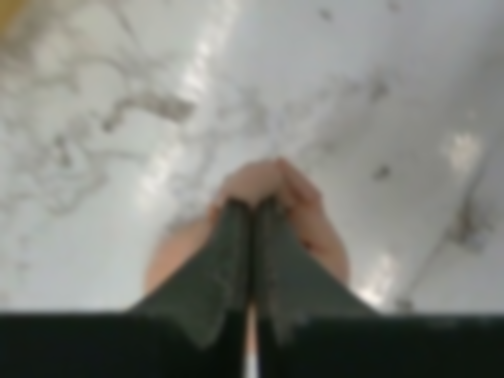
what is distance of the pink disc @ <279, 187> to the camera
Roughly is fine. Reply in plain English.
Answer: In this image, the depth of the pink disc @ <279, 187> is roughly 147 mm.
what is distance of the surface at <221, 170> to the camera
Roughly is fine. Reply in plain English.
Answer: The surface at <221, 170> sits 221 mm from the camera.
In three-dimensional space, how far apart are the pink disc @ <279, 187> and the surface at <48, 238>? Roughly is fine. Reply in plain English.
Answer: The surface at <48, 238> lies at a distance from the pink disc @ <279, 187> of about 144 mm.
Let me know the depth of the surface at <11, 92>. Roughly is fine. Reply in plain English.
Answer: From the lens, the surface at <11, 92> is about 234 mm away.
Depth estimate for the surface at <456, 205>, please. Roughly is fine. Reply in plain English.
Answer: The depth at the surface at <456, 205> is 203 mm.
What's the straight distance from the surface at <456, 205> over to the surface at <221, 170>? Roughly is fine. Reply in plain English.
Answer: A straight line from the surface at <456, 205> to the surface at <221, 170> would be 88 mm long.
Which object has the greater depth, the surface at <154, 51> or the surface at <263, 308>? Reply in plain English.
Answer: Between the surface at <154, 51> and the surface at <263, 308>, the object deeper in the scene is the surface at <154, 51>.
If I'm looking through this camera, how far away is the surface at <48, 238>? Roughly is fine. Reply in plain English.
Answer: Along the camera's viewing axis, the surface at <48, 238> is 252 mm out.
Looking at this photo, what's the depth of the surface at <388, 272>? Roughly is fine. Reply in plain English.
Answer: The depth of the surface at <388, 272> is 218 mm.
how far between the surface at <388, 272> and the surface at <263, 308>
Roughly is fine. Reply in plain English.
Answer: Straight-line distance, the surface at <388, 272> to the surface at <263, 308>: 144 mm.
